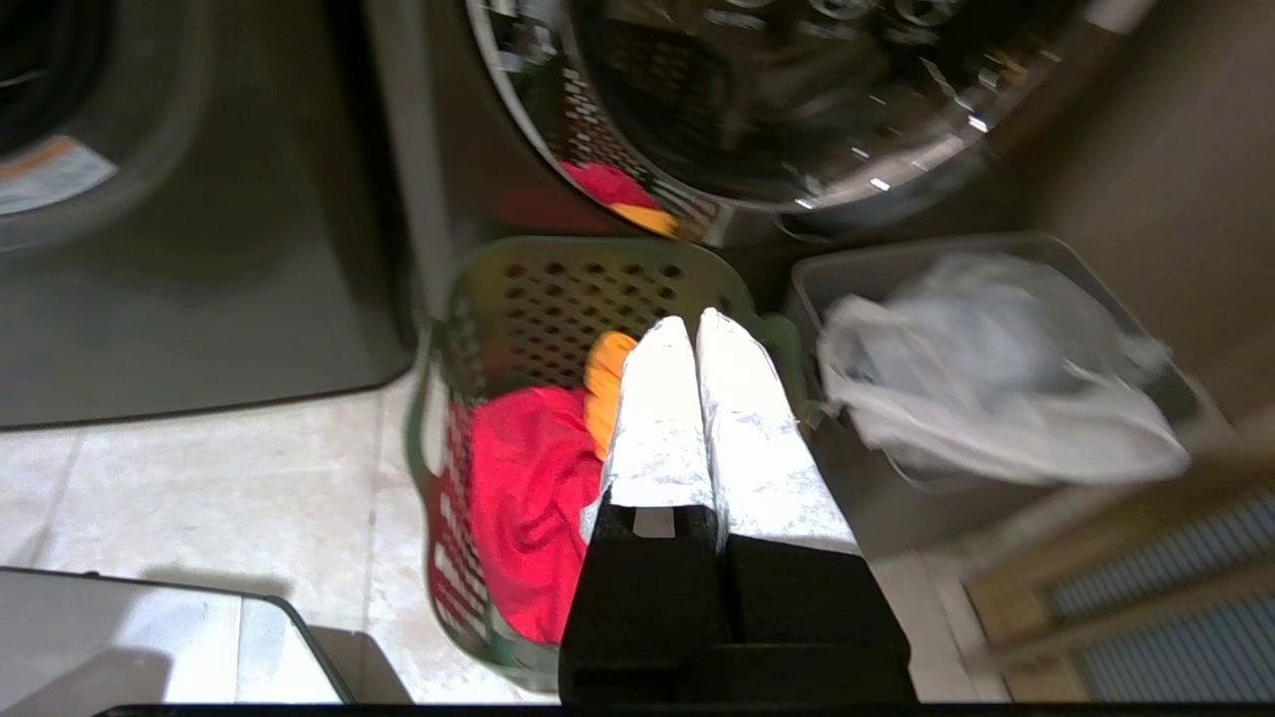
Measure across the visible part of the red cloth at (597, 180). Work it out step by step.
Real size ≈ 9.4 cm
Edge pixels: (564, 167), (660, 206)
Size in the image = sqrt((660 - 564)^2 + (206 - 167)^2) = 104 px
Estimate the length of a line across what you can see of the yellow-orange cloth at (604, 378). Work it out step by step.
Real size ≈ 11.2 cm
Edge pixels: (590, 432), (616, 332)
Size in the image = sqrt((616 - 590)^2 + (432 - 332)^2) = 103 px
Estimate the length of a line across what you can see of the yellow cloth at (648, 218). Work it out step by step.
Real size ≈ 6.7 cm
Edge pixels: (611, 205), (676, 228)
Size in the image = sqrt((676 - 611)^2 + (228 - 205)^2) = 69 px
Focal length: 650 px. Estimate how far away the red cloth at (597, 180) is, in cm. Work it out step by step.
Depth = focal length * real size / size in the image = 650 * 9.4 / 104 = 58.8 cm
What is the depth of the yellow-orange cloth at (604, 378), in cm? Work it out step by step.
Depth = focal length * real size / size in the image = 650 * 11.2 / 103 = 70.7 cm
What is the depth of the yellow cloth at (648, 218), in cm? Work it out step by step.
Depth = focal length * real size / size in the image = 650 * 6.7 / 69 = 63.1 cm
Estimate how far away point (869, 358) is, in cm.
58.5
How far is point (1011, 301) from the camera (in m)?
0.625
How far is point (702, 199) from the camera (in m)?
0.588
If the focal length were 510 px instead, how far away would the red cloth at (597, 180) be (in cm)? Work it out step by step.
Depth = focal length * real size / size in the image = 510 * 9.4 / 104 = 46.1 cm
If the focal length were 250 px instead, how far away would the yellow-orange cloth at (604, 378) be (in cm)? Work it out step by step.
Depth = focal length * real size / size in the image = 250 * 11.2 / 103 = 27.2 cm
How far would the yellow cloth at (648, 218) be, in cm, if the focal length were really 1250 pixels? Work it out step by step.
Depth = focal length * real size / size in the image = 1250 * 6.7 / 69 = 121.4 cm
